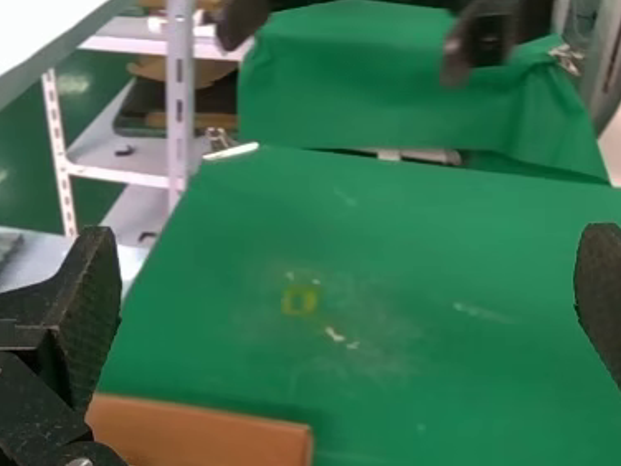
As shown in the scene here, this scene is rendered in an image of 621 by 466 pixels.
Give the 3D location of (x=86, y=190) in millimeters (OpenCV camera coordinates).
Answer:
(-720, -136, 2294)

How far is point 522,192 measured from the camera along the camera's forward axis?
2.979 ft

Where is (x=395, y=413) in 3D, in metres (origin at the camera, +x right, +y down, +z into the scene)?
(0.071, 0.150, 0.607)

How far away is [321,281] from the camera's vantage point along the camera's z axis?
0.737m

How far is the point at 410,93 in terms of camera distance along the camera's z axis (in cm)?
149.2

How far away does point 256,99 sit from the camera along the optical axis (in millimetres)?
1493

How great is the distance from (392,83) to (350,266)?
808 mm

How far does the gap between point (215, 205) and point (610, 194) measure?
0.497 m

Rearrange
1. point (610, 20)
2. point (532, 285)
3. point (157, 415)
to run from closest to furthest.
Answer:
point (157, 415)
point (532, 285)
point (610, 20)

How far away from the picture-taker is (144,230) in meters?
2.018

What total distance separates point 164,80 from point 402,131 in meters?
0.953

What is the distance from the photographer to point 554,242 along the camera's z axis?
2.710 ft

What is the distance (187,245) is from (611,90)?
1.559m

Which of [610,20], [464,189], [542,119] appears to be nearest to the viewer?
[464,189]

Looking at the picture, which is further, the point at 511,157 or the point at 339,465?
the point at 511,157

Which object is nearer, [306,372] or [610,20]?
[306,372]

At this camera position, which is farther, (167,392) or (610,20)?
(610,20)

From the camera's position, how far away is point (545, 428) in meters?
0.610

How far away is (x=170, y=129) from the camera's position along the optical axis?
85.7cm

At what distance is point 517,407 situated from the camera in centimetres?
62.5

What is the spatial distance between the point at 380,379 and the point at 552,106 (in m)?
0.932

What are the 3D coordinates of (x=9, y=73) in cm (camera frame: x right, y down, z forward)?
(-18.6, -9.9, 43.5)

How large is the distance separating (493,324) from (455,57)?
0.464m
